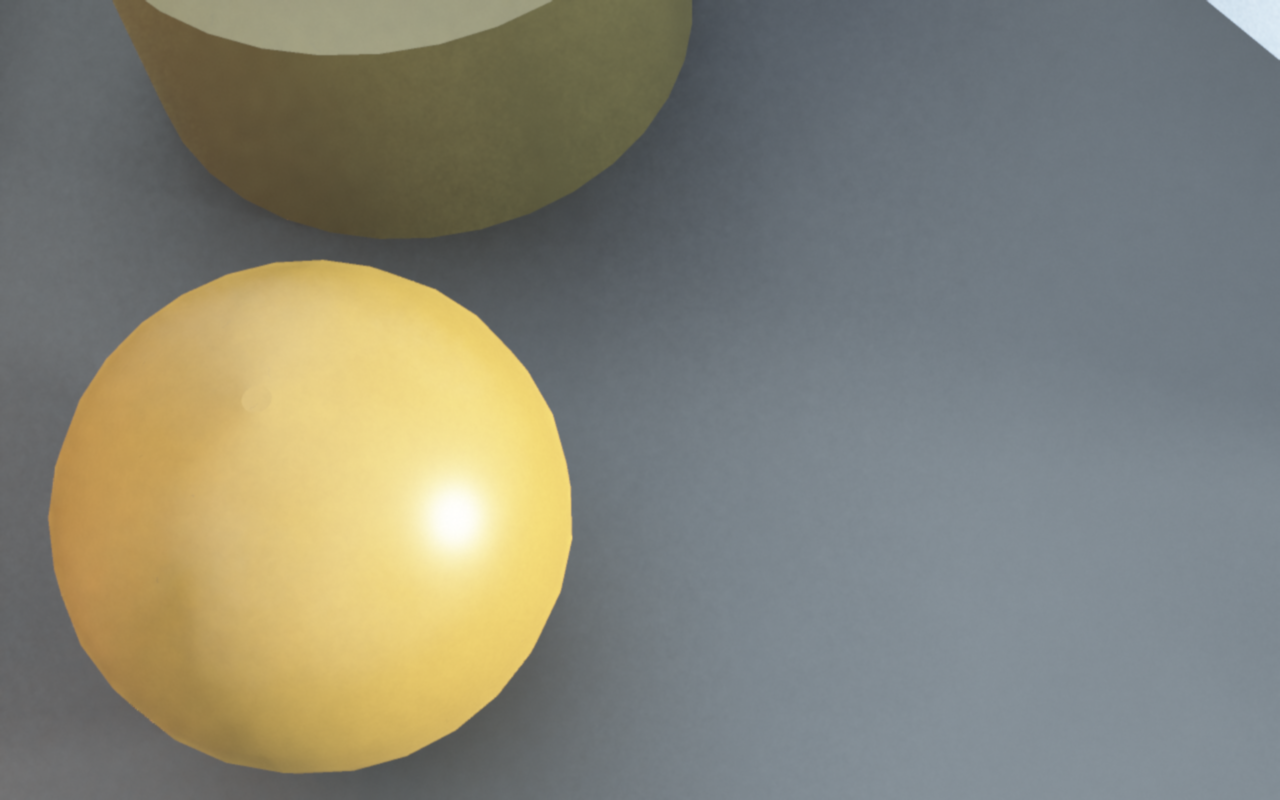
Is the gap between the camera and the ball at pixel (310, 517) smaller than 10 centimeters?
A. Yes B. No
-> B
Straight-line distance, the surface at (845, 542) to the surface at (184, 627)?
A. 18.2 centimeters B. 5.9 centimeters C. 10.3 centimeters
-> C
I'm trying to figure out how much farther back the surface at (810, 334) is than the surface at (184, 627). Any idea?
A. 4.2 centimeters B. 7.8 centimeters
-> B
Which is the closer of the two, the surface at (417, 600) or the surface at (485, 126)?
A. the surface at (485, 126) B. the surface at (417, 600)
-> B
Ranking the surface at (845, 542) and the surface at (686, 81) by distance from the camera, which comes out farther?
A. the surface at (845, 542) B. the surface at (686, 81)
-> B
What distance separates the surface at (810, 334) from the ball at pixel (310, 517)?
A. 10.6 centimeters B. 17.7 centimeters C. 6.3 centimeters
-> A
